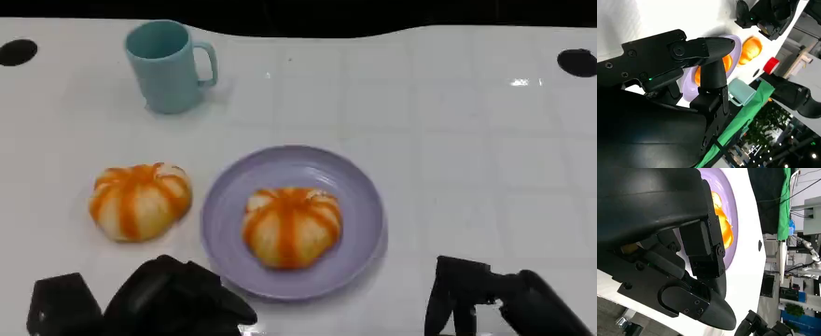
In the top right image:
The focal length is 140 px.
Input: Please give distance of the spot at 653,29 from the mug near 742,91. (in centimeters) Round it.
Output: They're about 42 cm apart.
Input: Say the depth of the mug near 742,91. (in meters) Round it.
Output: 0.53 m.
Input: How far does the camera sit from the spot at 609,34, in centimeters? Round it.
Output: Roughly 15 cm from the viewpoint.
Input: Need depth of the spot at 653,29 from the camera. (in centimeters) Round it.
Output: I'd say 18 cm.
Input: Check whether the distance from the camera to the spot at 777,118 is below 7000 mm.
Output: Yes.
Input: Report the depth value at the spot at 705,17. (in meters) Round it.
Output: It's roughly 0.24 m from the lens.
